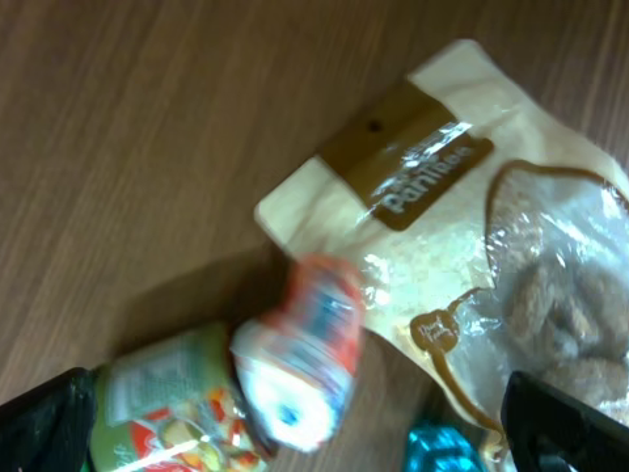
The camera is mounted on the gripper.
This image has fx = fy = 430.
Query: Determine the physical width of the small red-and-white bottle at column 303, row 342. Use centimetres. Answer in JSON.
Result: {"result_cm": 5.1}
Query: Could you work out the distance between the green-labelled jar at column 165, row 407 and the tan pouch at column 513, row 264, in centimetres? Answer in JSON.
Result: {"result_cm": 16.5}
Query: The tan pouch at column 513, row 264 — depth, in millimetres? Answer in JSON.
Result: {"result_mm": 200}
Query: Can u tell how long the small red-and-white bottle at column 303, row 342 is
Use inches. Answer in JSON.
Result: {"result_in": 3.1}
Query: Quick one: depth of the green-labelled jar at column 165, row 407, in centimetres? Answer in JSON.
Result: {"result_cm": 16.0}
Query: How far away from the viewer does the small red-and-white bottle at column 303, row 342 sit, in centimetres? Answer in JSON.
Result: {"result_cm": 16.3}
